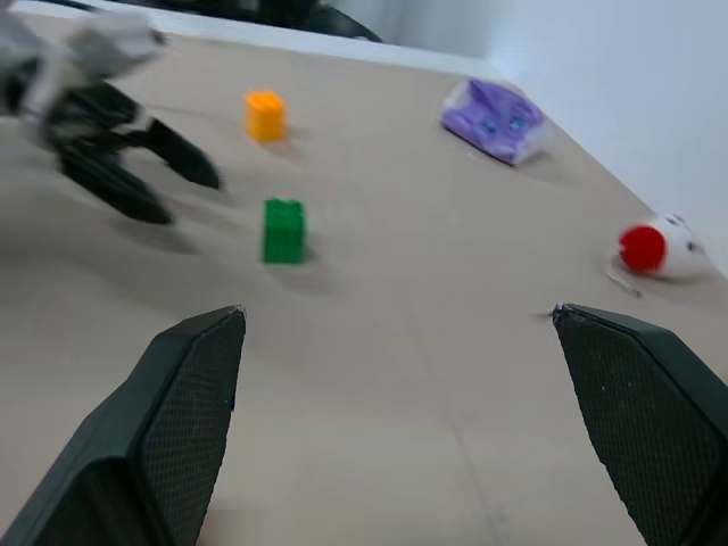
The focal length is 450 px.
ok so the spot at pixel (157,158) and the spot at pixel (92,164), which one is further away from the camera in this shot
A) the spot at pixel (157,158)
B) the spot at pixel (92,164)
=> A)
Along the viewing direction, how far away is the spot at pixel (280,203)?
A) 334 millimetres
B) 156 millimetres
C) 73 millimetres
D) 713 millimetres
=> A)
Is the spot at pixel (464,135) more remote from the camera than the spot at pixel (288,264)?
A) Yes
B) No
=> A)
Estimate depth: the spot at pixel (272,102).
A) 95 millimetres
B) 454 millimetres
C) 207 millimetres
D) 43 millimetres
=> B)
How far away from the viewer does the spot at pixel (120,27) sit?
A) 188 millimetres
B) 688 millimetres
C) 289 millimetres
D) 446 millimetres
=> C)
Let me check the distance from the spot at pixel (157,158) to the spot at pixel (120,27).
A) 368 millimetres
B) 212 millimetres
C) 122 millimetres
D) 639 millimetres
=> C)
